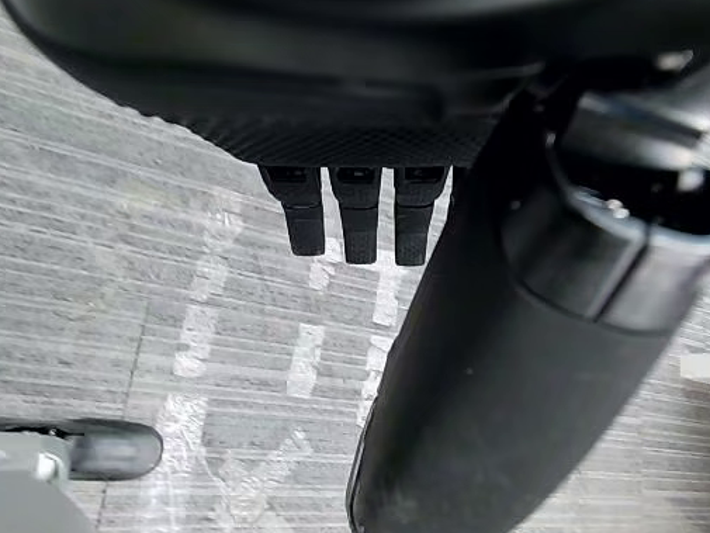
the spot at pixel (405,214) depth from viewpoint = 153 millimetres.
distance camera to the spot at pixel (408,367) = 69 millimetres.
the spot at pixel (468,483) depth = 69 millimetres.
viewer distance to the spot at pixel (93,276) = 560 millimetres.
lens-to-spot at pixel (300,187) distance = 129 millimetres.
